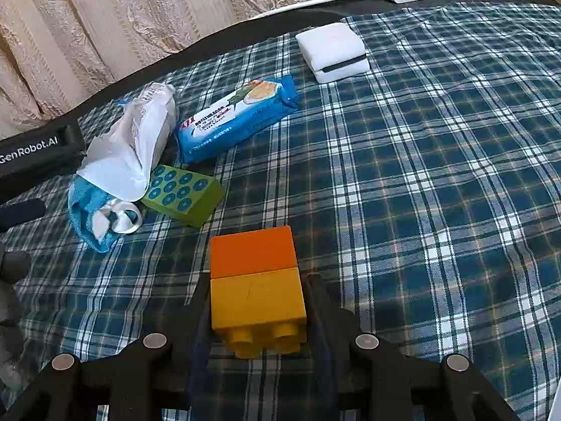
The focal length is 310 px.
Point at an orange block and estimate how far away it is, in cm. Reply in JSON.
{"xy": [254, 288], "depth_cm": 10.4}
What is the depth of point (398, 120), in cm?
17.8
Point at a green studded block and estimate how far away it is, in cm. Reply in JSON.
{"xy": [182, 194], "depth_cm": 18.3}
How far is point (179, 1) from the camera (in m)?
0.362
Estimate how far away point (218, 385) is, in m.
0.117
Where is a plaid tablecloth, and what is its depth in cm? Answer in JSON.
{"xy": [434, 161], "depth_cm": 14.9}
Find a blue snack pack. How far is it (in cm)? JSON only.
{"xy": [237, 119], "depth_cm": 20.4}
